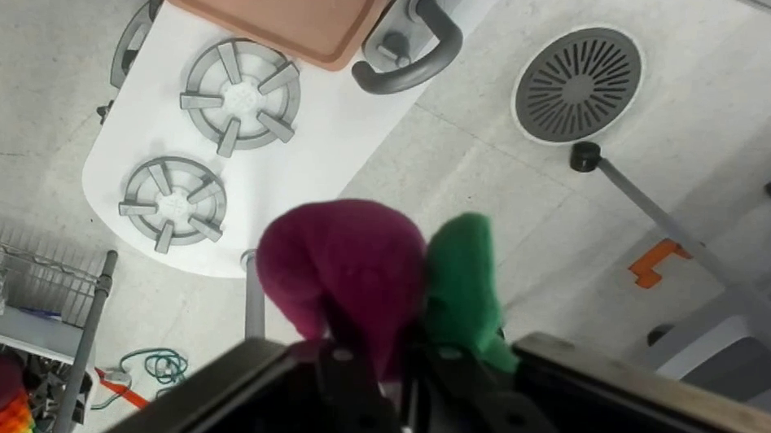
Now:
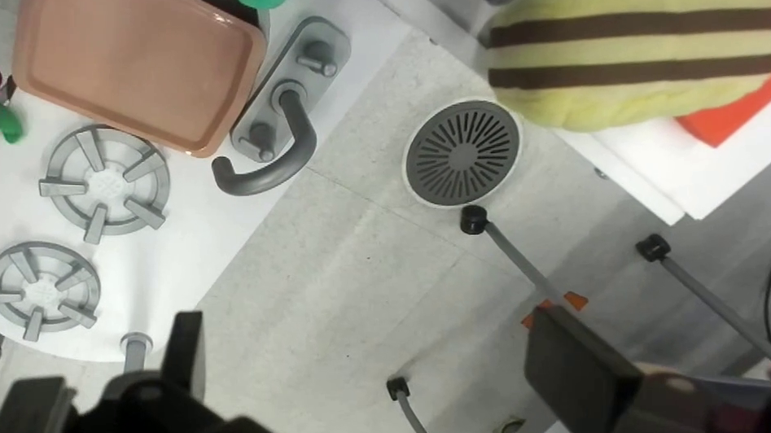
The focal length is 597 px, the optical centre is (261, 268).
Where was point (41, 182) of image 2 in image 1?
[181, 95]
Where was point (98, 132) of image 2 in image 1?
[237, 44]
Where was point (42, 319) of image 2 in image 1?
[172, 232]
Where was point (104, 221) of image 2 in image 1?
[236, 135]
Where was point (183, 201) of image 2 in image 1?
[309, 117]
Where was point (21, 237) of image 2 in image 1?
[157, 152]
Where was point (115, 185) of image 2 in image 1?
[248, 98]
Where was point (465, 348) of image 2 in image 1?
[565, 294]
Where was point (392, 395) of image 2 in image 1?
hidden
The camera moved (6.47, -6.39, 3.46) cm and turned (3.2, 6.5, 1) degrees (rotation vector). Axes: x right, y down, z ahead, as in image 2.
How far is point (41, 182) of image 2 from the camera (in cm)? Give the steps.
In image 1: (181, 95)
Lens distortion: small
Corrected for the turn = (181, 95) rotated by (-3.2, -6.5, -1) degrees = (110, 129)
Parallax in x = 110 − 41 = 69 px
Pixels from centre = 110 − 261 = -151 px
Depth = (focal length × move right − pixels from centre × move ahead) / parallax = (597 × 6.47 − (-151) × 3.46) / 69 = (3862.59 − (-522.46)) / 69 = 4385.05 / 69 = 63.6 cm
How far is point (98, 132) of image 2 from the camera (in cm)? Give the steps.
In image 1: (237, 44)
Lens distortion: small
Corrected for the turn = (237, 44) rotated by (-3.2, -6.5, -1) degrees = (166, 80)
Parallax in x = 166 − 98 = 68 px
Pixels from centre = 166 − 261 = -95 px
Depth = (focal length × move right − pixels from centre × move ahead) / parallax = (597 × 6.47 − (-95) × 3.46) / 68 = (3862.59 − (-328.7)) / 68 = 4191.29 / 68 = 61.6 cm
